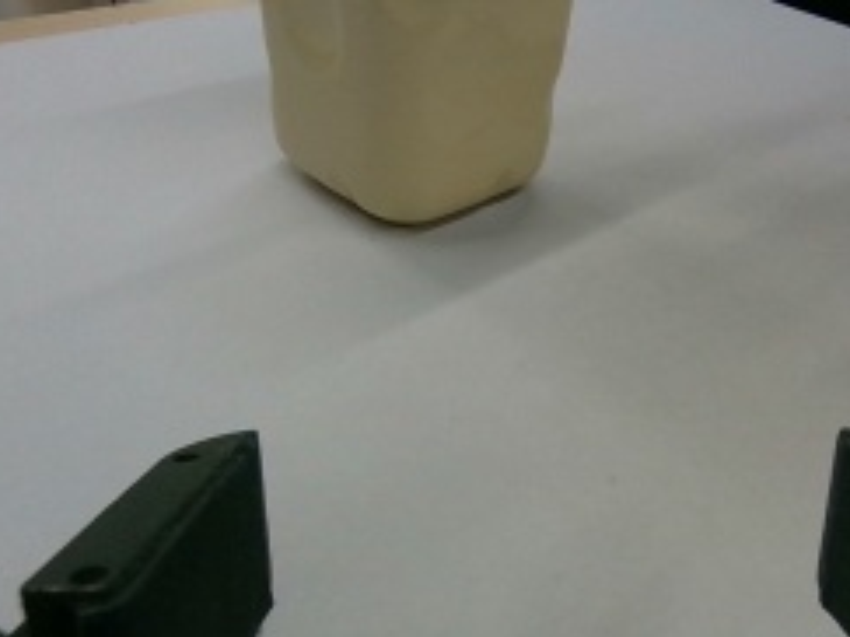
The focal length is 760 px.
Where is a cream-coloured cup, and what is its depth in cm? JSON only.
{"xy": [411, 78], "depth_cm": 22.5}
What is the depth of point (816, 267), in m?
0.281
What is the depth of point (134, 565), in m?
0.067
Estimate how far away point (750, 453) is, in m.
0.206
